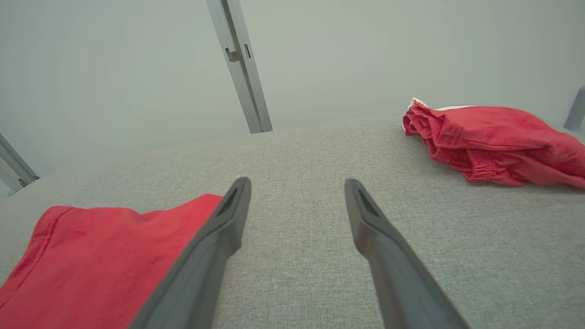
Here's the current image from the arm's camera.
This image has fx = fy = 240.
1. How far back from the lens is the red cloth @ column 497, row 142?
21.4 cm
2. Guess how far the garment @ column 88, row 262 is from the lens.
19.4 cm
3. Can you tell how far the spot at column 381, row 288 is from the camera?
7.1 cm
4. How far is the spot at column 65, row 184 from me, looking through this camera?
43.9 cm
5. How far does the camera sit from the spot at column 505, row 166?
22.1 cm
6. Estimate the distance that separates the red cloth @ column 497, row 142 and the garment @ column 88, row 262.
37.5 cm
